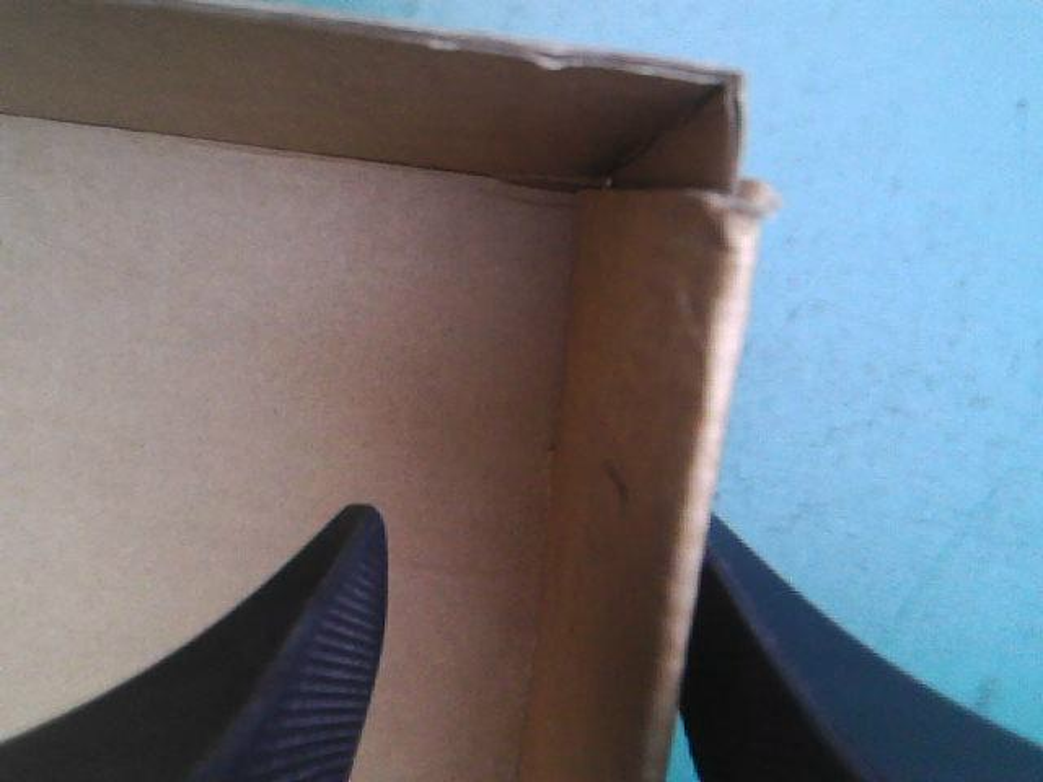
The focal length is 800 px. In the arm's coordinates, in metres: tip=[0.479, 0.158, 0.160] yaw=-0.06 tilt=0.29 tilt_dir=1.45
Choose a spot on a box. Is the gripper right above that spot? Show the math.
Box: at (331, 261)
Where the gripper would land: (519, 465)
Gap right in the image: about -0.044 m
Gap up in the image: about 0.047 m
Image right, in the arm's axes = (cos(yaw), sin(yaw)) = (cos(-0.06), sin(-0.06)) = (0.998, -0.060)
Image up, in the arm's axes = (-sin(yaw), cos(yaw)) = (0.060, 0.998)
Move = gap right * image right + gap up * image up = -0.044 * (0.998, -0.060) + 0.047 * (0.060, 0.998) = (-0.041, 0.050) m
Goal = tip + move = (0.479, 0.158) + (-0.041, 0.050) = (0.438, 0.208) m
Distance to move = sqrt((-0.041)^2 + 0.050^2) = 0.065 m
Lined up (within 0.02 m)? 0.065 >= 0.02, so no
